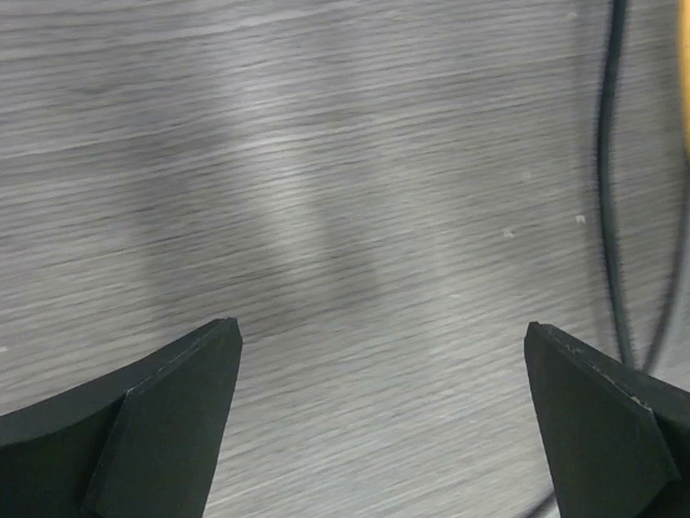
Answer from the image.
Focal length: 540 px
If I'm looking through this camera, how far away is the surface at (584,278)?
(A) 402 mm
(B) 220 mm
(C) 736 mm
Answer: (B) 220 mm
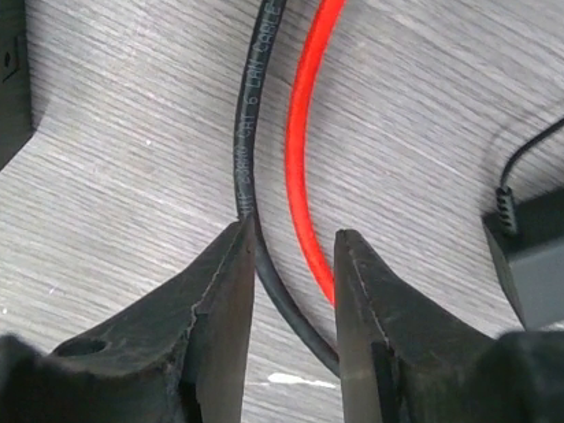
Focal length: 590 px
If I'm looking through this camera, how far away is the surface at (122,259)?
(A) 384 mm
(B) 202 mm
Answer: (B) 202 mm
